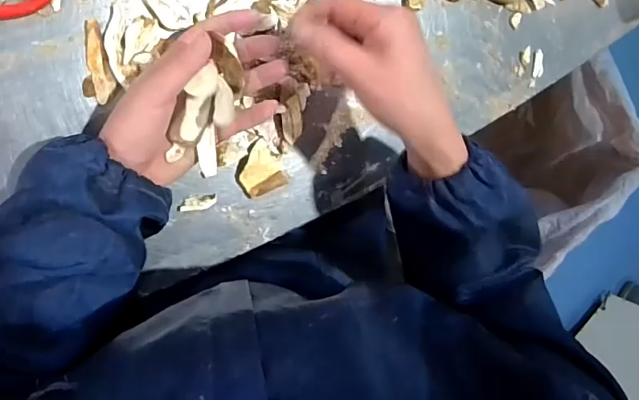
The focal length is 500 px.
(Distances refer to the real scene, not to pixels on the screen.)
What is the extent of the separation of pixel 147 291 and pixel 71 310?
90 mm

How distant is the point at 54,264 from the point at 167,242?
116 millimetres

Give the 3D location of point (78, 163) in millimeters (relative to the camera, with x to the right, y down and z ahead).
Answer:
(-146, -20, 276)

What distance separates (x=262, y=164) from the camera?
1.296 ft

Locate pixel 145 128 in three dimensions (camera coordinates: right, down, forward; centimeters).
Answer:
(-10.9, -4.4, 29.5)

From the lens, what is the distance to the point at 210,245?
40.4cm

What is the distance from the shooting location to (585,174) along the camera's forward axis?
0.859 meters

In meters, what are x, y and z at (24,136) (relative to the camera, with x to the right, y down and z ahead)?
(-0.218, -0.042, 0.319)

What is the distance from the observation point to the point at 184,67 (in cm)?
29.4

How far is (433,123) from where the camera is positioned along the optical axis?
1.020ft

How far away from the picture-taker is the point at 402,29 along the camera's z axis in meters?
0.292

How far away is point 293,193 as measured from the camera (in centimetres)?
42.1

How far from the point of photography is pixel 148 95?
28.8 centimetres

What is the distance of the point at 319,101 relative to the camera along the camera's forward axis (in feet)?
1.337
